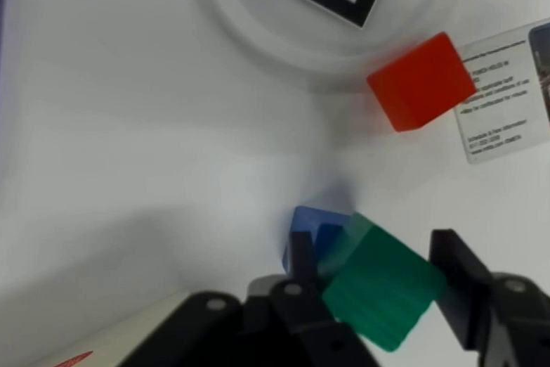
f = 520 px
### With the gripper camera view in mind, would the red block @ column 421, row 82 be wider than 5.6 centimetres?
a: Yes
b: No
b

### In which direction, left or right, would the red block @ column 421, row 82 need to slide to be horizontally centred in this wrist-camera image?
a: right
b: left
b

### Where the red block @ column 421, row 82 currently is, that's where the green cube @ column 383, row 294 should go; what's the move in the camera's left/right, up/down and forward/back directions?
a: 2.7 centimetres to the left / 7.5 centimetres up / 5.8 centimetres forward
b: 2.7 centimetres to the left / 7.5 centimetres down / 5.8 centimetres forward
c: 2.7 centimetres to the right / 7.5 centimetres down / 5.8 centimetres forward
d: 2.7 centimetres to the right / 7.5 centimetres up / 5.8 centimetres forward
d

